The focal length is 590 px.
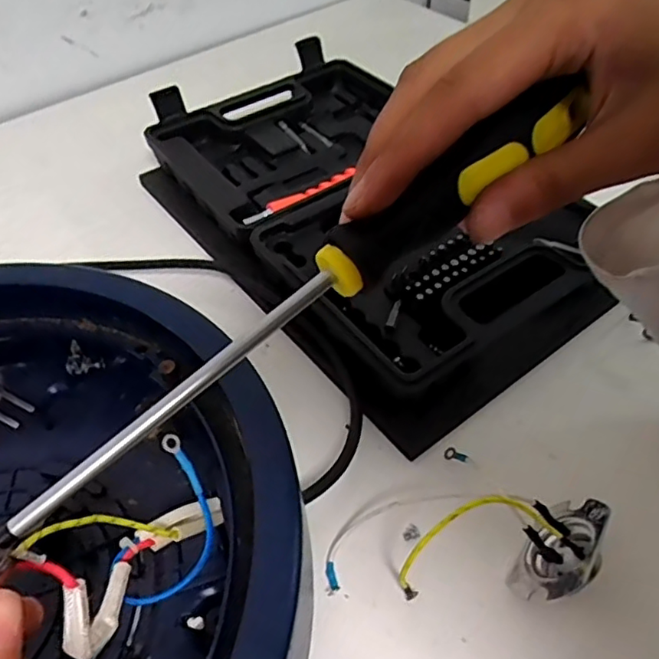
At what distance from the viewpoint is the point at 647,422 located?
343 millimetres

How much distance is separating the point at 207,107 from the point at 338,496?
0.37 metres

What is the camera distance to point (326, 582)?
0.28m

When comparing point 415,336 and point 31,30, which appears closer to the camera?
point 415,336

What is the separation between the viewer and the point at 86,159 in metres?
0.54

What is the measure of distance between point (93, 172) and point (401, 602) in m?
0.44

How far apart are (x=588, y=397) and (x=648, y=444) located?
0.134 feet

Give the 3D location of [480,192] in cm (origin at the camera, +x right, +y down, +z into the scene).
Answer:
(4.5, -4.1, 17.6)

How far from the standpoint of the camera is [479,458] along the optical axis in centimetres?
33.0

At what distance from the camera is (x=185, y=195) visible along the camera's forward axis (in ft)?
1.55

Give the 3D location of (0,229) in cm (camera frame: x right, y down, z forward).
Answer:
(-26.8, -8.1, 47.7)

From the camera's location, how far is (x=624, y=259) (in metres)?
0.30

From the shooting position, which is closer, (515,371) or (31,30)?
(515,371)

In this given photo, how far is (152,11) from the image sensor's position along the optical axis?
62.8 centimetres

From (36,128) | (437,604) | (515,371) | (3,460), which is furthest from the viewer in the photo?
(36,128)

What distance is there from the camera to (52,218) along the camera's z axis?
0.49 meters

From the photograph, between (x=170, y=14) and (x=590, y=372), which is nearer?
(x=590, y=372)

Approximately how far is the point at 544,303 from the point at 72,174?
0.42 meters

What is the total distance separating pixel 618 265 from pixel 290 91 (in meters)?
0.35

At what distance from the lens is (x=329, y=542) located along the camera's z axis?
29.7cm

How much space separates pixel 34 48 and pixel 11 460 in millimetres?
439

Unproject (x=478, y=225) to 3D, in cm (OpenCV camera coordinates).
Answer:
(4.4, -3.1, 17.3)

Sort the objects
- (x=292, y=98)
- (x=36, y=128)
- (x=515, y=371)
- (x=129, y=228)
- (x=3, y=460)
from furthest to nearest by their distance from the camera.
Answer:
(x=36, y=128) > (x=292, y=98) > (x=129, y=228) > (x=515, y=371) > (x=3, y=460)
